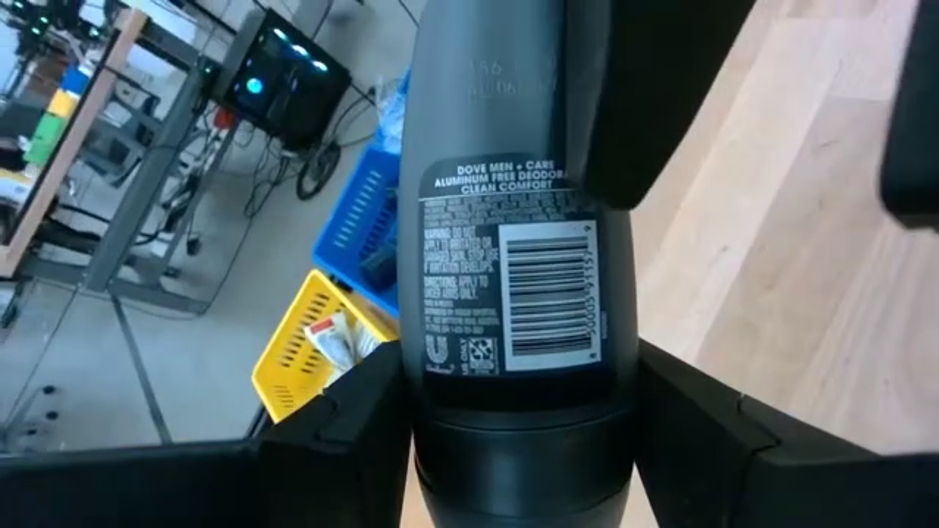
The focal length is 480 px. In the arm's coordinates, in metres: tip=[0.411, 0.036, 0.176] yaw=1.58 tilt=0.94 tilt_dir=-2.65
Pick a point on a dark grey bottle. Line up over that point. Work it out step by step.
Dark grey bottle: pixel (523, 279)
Spot straight below the gripper: (517, 351)
Error right in the image ≈ 0.018 m
Error up in the image ≈ 0.001 m
Image right, in the arm's axes = (cos(yaw), sin(yaw)) = (cos(1.58), sin(1.58)) = (-0.009, 1.000)
Image up, in the arm's axes = (-sin(yaw), cos(yaw)) = (-1.000, -0.009)
Move = error right * image right + error up * image up = 0.018 * (-0.009, 1.000) + 0.001 * (-1.000, -0.009) = (-0.001, 0.018) m
Goal = tip + move = (0.411, 0.036) + (-0.001, 0.018) = (0.410, 0.054) m
Length of the move = sqrt((-0.001)^2 + 0.018^2) = 0.018 m
Lined up before the move (within 0.02 m)? 0.018 < 0.02, so yes
